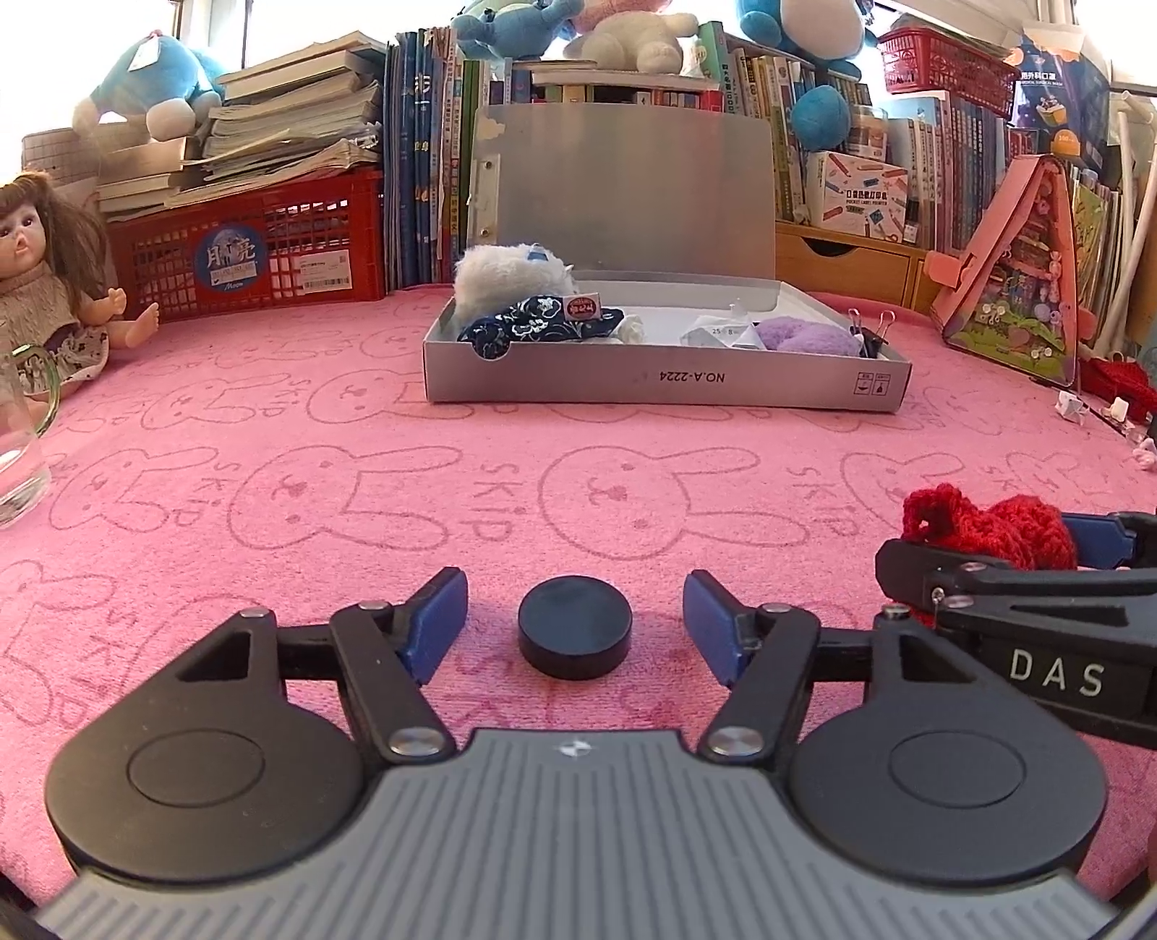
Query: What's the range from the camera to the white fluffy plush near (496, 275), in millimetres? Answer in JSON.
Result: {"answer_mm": 314}
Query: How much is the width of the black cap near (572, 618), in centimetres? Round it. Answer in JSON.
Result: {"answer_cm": 3}
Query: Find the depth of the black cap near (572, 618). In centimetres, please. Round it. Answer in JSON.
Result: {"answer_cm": 15}
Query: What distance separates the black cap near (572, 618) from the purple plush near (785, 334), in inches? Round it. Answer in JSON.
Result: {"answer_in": 11}
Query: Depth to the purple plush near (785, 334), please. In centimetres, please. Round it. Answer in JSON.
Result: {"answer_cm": 34}
